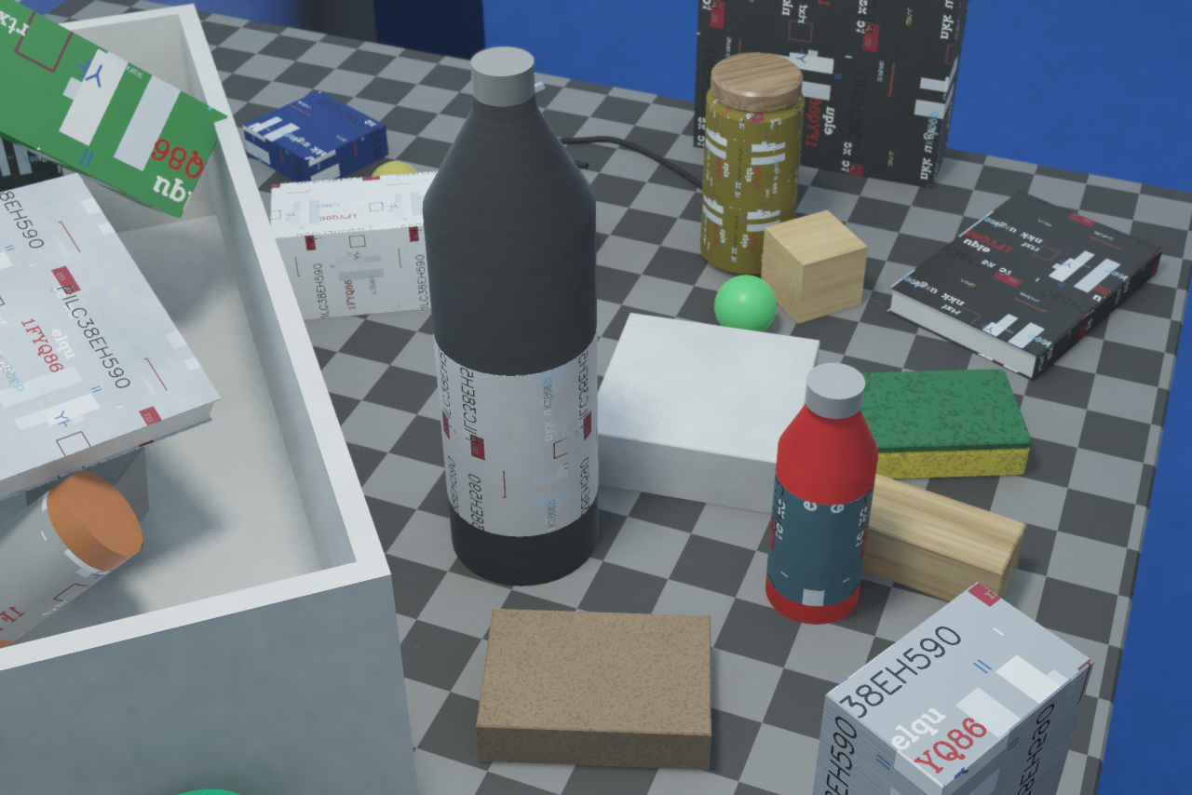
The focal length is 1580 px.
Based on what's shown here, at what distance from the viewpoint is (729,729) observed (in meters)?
0.832

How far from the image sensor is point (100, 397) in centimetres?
83.3

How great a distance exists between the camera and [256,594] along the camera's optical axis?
0.676 m

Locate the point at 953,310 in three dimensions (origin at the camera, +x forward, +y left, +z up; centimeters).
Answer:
(108.4, -24.5, 6.0)

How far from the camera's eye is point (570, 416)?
84.7 centimetres

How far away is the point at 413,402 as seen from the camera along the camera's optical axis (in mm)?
1044

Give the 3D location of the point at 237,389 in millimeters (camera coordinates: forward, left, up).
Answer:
(1051, 239, 5)

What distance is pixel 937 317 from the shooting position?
1092 mm

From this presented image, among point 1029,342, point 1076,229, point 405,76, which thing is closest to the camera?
point 1029,342

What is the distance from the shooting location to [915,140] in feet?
4.017

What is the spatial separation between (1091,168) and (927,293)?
1958 millimetres

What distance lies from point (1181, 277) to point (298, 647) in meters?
0.746

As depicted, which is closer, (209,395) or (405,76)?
(209,395)

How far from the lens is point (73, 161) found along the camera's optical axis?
3.112ft

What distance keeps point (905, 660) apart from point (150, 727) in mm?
327

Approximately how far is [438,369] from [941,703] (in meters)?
0.338

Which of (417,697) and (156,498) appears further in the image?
(156,498)

